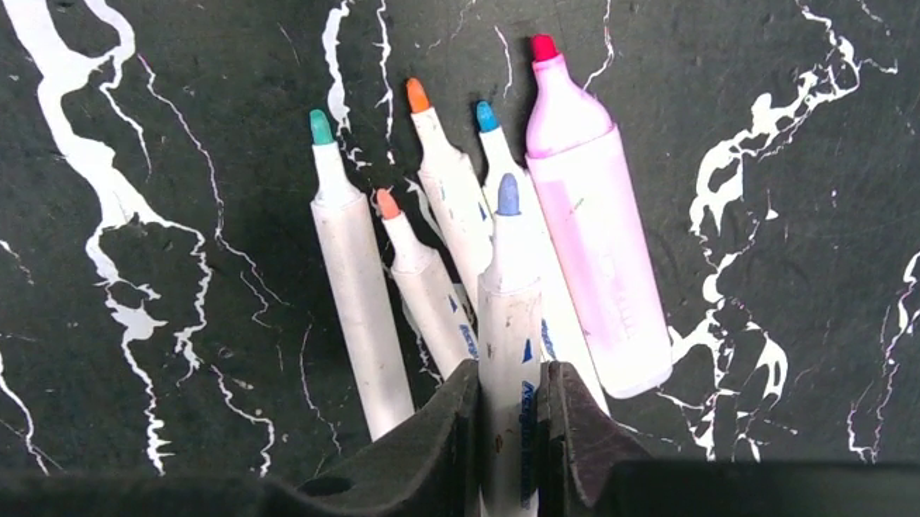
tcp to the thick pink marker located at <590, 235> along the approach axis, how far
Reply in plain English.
About 0.030 m.
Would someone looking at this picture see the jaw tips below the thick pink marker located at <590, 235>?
Yes.
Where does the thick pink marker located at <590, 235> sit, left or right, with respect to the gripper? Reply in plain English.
I'm going with right.
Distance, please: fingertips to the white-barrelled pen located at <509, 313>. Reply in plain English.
About 0.040 m.
